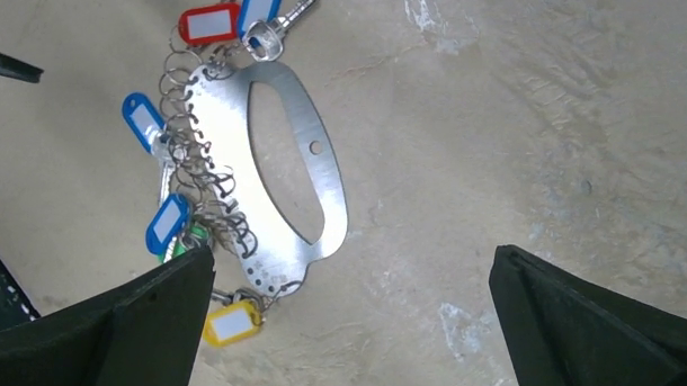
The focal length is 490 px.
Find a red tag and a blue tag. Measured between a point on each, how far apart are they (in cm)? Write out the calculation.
Red tag: pixel (206, 24), depth ≈ 30.6 cm
Blue tag: pixel (143, 119), depth ≈ 32.7 cm
Difference across the image ≈ 7.6 cm
Depth difference = 32.7 - 30.6 = 2.1 cm
Straight-line distance = sqrt(difference across the image^2 + depth difference^2) = sqrt(7.6^2 + 2.1^2) = 7.9 cm
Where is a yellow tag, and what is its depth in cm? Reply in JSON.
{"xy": [233, 322], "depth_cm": 31.0}
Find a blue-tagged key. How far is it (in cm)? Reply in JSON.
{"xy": [167, 224], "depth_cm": 32.2}
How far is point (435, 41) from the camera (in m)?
0.262
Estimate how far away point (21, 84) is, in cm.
36.8
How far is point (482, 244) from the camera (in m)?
0.259
